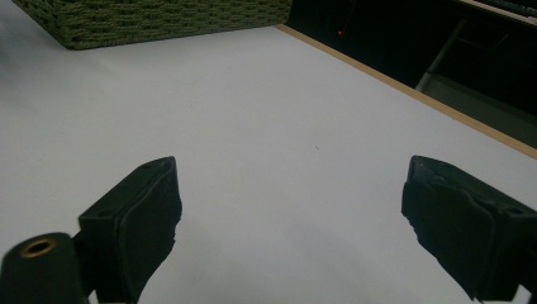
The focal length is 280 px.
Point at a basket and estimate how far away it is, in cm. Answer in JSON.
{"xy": [152, 22], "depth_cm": 33.0}
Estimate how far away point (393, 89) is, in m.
0.407
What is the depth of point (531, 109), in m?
1.290
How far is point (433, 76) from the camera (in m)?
1.453
